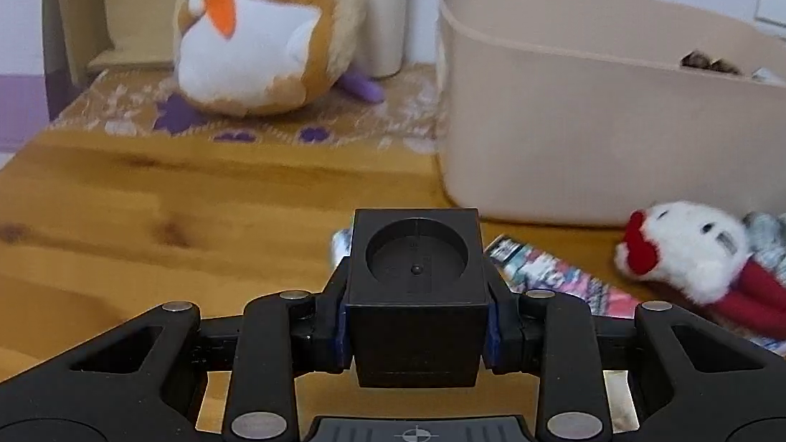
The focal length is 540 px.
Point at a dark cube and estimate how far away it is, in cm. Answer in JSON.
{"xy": [417, 282], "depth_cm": 11.7}
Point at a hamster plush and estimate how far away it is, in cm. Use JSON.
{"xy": [688, 247], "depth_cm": 24.6}
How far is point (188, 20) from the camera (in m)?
0.37
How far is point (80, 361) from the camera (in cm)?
7.0
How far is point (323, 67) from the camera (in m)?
0.39
